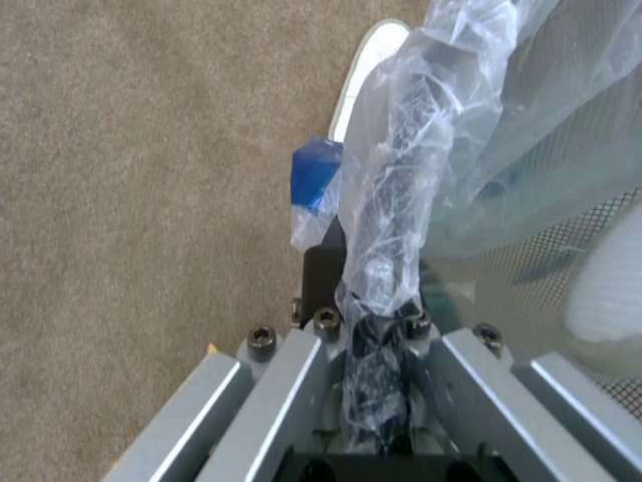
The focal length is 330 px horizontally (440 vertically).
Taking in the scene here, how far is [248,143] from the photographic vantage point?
39.3cm

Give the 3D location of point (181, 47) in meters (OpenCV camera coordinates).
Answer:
(-0.165, -0.170, 0.379)

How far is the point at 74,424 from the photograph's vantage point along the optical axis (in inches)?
11.26

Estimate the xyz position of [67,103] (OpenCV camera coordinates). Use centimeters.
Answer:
(-25.5, -10.4, 32.3)

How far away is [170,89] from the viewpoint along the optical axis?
366mm

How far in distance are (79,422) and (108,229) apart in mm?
134

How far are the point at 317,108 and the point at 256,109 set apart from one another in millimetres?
85

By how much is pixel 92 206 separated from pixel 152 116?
0.09 metres

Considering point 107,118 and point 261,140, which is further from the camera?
point 261,140

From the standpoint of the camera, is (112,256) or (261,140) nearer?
(112,256)

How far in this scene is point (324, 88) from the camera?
450 millimetres

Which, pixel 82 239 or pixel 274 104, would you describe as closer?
pixel 82 239

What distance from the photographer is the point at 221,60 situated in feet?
1.30

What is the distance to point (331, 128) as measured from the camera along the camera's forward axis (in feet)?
1.44

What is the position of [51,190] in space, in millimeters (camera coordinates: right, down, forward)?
(-258, -37, 306)

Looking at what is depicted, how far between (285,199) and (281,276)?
0.07 m

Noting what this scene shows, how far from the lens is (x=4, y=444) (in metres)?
0.27

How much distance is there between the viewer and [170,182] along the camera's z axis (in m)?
0.35

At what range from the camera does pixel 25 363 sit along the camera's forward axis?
0.28m

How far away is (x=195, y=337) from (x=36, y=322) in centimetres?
13.6

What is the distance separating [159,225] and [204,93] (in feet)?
0.42
